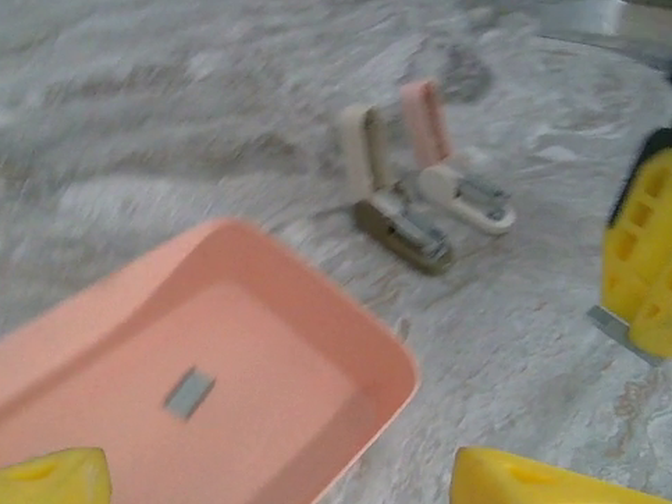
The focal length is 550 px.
Hey, is the hand aimed at the salmon tray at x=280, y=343 to within about 1 inch? Answer yes or no.
no

distance left right from fingers to the small pink-and-white stapler? Tell me briefly.
Should be 4.3 inches to the right.

How far is the salmon tray beyond where the jaws currently end, along the gripper axis? Tell me briefly.
6.8 inches forward.

